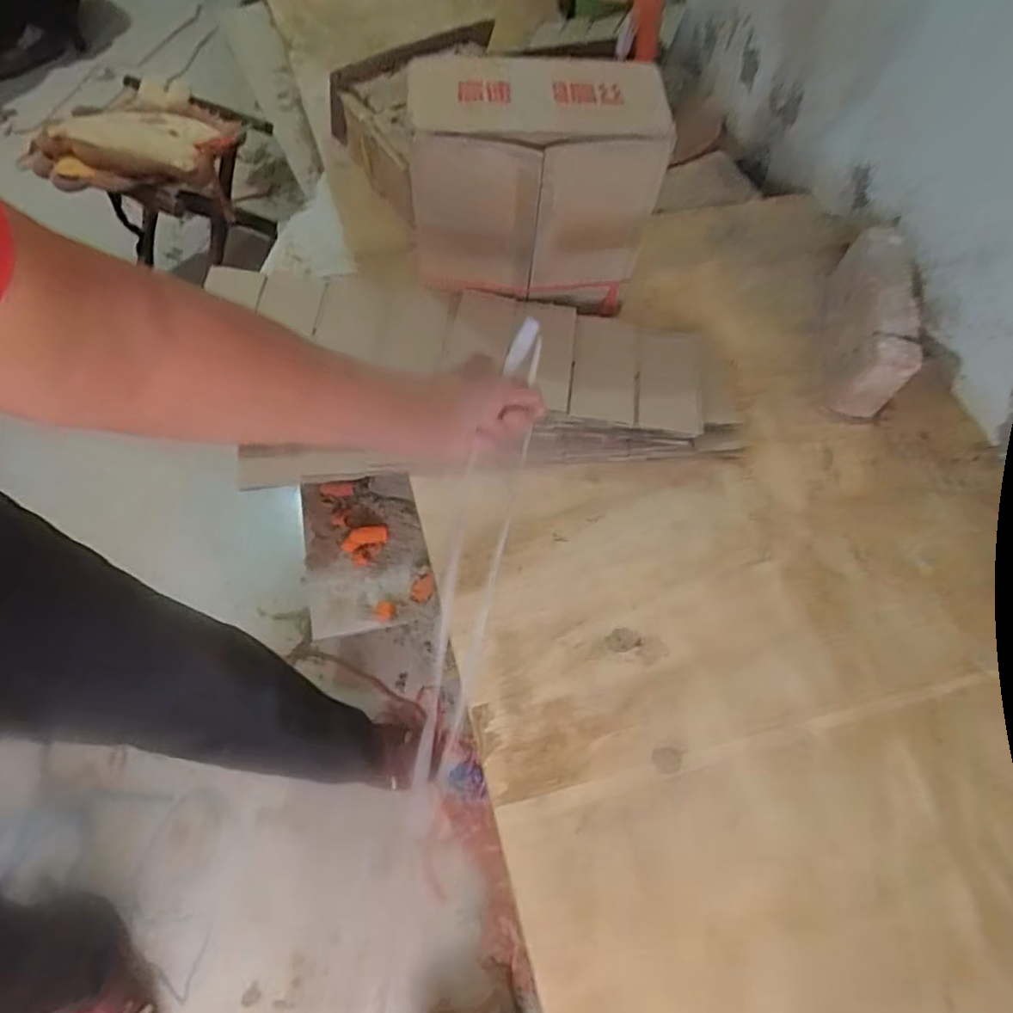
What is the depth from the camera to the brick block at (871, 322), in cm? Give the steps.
Edge pixels: (871, 226), (871, 418)
Physical size parallel to the image plane ≈ 25.3 cm
Size in the image = 418 − 226 = 192 px
Focal length ≈ 640 px
Depth = focal length × physical size ÷ size in the image = 640 × 25.3 ÷ 192 = 84.3 cm
